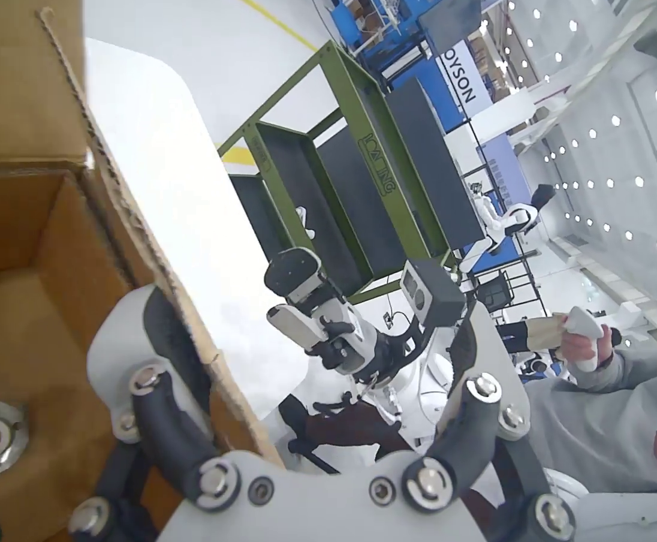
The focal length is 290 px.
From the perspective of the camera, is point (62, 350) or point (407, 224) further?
point (407, 224)

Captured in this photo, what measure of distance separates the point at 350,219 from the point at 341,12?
432.8 centimetres

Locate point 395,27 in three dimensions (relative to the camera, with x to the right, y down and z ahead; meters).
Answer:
(0.895, -3.269, 3.872)

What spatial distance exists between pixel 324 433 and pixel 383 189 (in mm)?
860

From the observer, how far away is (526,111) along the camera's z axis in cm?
440.2

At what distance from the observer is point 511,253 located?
13.519ft

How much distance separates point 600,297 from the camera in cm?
458.2

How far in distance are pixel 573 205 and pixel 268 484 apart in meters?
7.108

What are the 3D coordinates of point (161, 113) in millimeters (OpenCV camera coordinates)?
(-259, -244, 442)

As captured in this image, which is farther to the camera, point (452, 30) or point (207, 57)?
point (452, 30)

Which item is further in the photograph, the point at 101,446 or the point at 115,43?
the point at 115,43

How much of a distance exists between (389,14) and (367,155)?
172.72 inches

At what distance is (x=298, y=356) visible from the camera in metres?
0.499

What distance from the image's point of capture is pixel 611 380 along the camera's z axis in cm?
53.7

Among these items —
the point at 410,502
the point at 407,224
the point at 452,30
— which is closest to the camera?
the point at 410,502

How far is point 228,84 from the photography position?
1661mm

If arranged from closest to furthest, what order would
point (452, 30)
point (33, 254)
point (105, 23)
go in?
point (33, 254) → point (105, 23) → point (452, 30)

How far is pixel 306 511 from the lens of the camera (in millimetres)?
52

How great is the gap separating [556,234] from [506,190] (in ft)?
6.919

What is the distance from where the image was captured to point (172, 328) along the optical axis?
9.1 centimetres

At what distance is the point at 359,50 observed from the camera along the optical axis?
4080 millimetres

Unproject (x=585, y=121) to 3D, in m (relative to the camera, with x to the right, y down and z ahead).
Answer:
(4.268, -2.492, 4.602)

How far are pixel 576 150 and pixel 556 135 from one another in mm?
471
